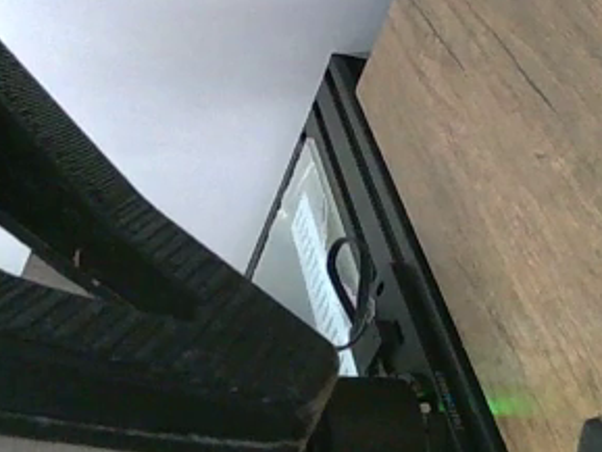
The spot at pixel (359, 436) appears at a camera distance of 37.8cm.
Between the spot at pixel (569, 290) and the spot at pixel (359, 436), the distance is 11.8cm.
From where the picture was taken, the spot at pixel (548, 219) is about 34.7cm away.
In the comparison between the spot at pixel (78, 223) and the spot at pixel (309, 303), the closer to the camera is the spot at pixel (78, 223).
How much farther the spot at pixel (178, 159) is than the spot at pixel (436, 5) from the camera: 19.1cm.
